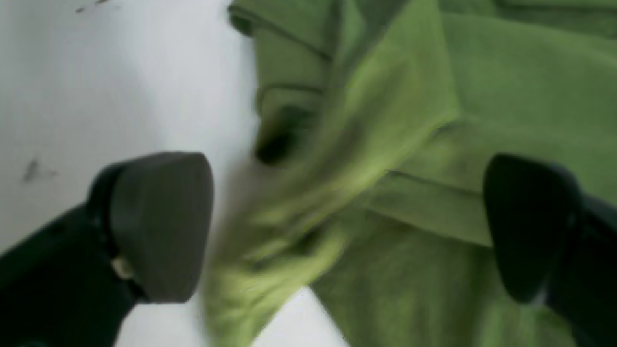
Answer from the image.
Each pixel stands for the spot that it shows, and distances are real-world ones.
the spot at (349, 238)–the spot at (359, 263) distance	16 millimetres.
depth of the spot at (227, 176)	220 millimetres.
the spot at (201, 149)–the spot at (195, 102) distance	31 millimetres.
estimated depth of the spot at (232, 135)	228 millimetres.
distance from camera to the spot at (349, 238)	209 millimetres.
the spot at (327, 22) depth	205 millimetres.
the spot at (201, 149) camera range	225 millimetres.
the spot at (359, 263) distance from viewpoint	204 millimetres.
